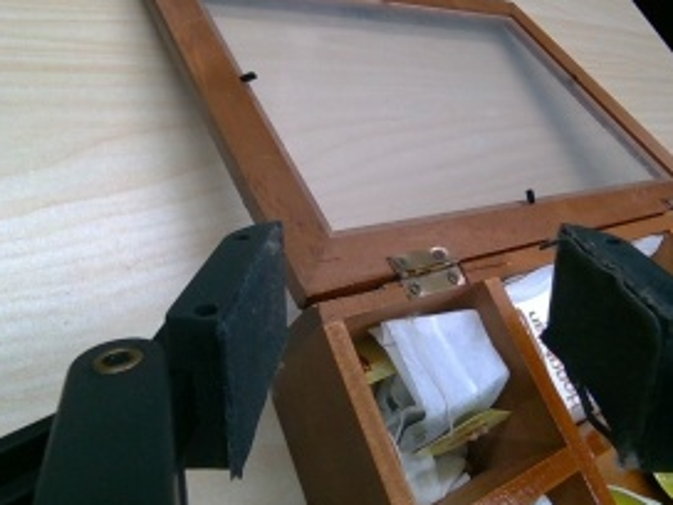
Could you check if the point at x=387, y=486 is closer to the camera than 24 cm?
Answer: Yes
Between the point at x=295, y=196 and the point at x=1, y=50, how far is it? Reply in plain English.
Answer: Close to 12.8 cm.
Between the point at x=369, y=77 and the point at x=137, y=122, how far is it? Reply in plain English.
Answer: The distance is about 12.7 cm.
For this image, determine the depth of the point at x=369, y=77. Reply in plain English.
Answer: About 28.5 cm from the camera.
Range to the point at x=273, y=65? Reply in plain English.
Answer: It's 25.8 cm away.
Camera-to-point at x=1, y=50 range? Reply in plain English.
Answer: It's 20.3 cm away.
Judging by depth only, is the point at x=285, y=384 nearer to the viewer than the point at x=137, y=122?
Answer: Yes
